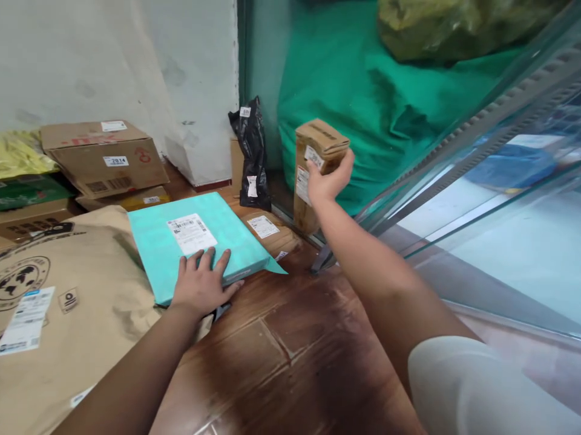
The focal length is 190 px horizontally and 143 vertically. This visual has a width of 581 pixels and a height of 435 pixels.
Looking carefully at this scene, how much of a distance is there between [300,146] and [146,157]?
56.4cm

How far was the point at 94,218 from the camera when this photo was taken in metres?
0.539

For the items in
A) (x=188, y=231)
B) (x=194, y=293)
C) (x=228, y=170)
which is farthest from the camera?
(x=228, y=170)

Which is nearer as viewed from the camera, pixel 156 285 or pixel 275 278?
pixel 156 285

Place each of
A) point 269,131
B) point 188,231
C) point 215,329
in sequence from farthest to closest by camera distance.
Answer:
point 269,131, point 215,329, point 188,231

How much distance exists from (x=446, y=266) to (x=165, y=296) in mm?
1102

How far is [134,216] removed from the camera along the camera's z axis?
41.9 cm

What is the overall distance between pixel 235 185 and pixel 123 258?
0.664 metres

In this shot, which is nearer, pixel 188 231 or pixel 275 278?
pixel 188 231

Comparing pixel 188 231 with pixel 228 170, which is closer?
pixel 188 231

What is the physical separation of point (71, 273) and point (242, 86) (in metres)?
0.924

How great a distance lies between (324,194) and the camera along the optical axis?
1.126ft

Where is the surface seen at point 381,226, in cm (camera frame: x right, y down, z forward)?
(25.0, 3.4, 56.5)

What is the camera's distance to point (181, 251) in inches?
14.85

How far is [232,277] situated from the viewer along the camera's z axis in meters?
0.398

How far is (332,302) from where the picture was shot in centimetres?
65.5

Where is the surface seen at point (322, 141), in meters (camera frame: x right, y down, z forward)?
(0.052, -0.166, 0.321)

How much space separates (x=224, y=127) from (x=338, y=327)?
1088 mm

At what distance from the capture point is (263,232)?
0.653 m

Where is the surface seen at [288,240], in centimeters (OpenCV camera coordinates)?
(-1.0, 10.5, 65.1)

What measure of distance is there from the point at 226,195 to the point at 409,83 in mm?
854

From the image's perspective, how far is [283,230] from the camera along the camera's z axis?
2.198ft

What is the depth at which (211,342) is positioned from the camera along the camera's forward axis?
49.9 cm
